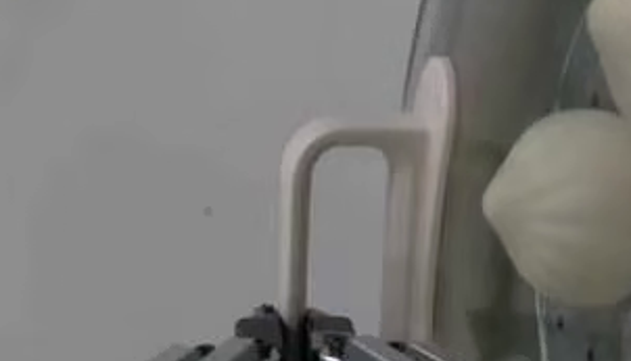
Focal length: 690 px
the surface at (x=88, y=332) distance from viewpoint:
0.524 m
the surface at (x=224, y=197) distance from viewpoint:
0.514 m
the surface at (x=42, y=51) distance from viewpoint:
0.481 m
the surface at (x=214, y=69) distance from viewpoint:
0.495 m
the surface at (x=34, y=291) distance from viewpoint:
0.515 m
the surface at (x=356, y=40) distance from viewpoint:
0.503 m
